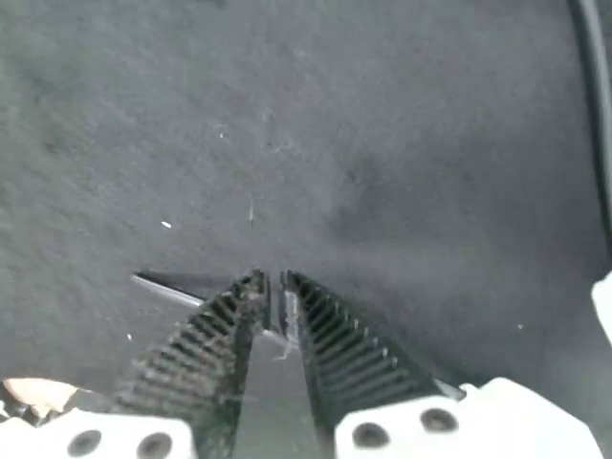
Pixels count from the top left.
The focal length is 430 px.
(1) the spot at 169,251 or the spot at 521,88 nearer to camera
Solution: The spot at 521,88.
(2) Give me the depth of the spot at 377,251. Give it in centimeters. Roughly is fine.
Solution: 15 centimeters.
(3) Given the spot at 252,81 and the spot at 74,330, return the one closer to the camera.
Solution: The spot at 252,81.
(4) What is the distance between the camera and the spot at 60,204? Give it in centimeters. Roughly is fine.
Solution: 15 centimeters.
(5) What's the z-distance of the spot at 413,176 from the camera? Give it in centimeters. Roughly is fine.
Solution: 13 centimeters.
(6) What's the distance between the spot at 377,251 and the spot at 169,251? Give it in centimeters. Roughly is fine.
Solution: 7 centimeters.
